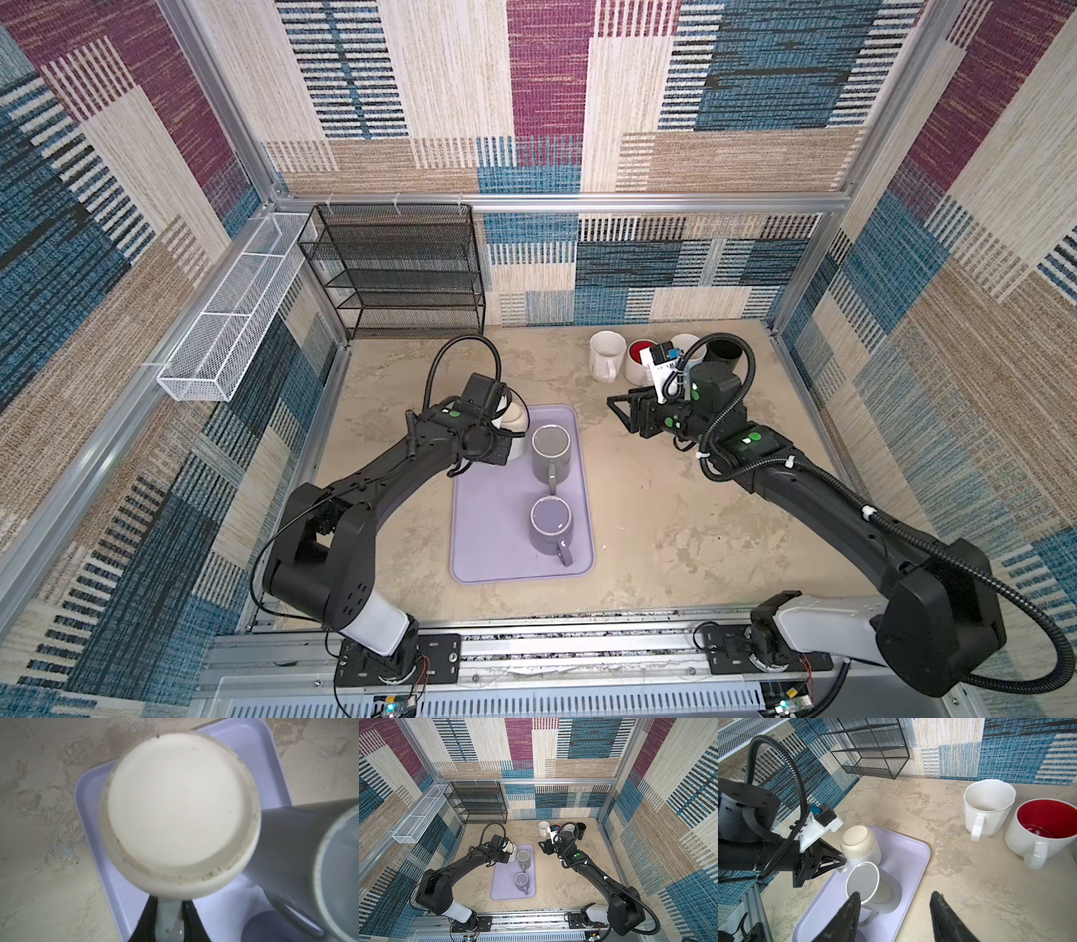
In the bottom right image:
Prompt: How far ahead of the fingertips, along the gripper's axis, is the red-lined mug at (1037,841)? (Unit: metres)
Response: 0.114 metres.

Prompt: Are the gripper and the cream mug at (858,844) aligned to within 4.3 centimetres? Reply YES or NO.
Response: NO

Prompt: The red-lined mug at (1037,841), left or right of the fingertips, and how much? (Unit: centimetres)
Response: 23.9 centimetres to the right, approximately.

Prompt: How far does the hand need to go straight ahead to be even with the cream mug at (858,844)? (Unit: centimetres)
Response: 17.4 centimetres.

